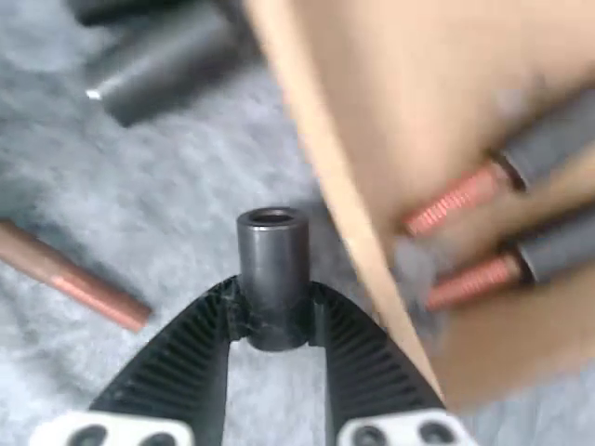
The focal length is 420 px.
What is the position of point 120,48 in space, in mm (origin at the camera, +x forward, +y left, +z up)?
(103, 46, 43)

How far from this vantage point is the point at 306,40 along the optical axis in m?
0.116

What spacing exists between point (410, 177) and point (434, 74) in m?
0.031

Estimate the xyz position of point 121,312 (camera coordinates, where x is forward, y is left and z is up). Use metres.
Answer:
(0.129, 0.057, -0.027)

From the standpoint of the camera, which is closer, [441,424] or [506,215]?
[441,424]

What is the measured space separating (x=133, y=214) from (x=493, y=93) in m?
0.114

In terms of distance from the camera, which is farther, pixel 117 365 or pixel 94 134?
pixel 117 365

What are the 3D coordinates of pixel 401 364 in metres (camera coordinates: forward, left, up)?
(0.093, -0.021, -0.031)

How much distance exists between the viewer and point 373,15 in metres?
0.119

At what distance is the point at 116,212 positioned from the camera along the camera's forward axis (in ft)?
0.409

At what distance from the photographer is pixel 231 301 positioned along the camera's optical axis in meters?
0.113

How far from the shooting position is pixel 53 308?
13.0 cm

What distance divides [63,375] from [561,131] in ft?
0.555

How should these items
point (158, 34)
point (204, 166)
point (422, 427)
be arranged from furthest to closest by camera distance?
point (204, 166) > point (158, 34) > point (422, 427)

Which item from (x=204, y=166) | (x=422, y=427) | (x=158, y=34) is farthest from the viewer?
(x=204, y=166)

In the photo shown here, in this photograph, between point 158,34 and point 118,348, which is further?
point 118,348

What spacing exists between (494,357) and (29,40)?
0.150 m

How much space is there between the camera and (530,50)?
0.408 ft

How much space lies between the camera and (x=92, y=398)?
0.139 m

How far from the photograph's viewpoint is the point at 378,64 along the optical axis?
0.404ft

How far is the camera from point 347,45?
12.0 centimetres

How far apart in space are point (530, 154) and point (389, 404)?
0.081 meters

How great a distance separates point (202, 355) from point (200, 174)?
0.177ft
